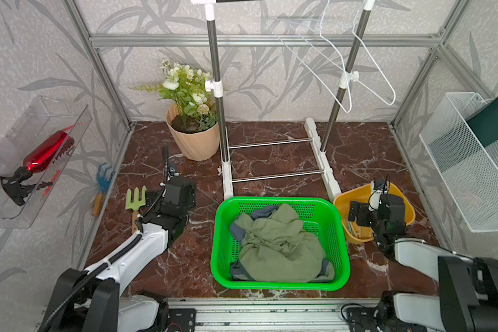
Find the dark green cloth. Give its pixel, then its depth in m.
(485, 124), 0.748 m
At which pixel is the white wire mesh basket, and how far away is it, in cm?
(495, 193), 63.0 cm
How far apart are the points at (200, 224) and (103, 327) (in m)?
0.527
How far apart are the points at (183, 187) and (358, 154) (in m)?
0.743
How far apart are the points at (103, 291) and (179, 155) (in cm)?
72.2
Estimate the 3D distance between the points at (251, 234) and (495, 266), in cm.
54.7
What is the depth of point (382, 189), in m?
0.805
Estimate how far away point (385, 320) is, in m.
0.676
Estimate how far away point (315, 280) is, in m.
0.753
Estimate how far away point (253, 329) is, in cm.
74.8
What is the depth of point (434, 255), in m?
0.526
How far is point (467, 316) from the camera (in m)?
0.420
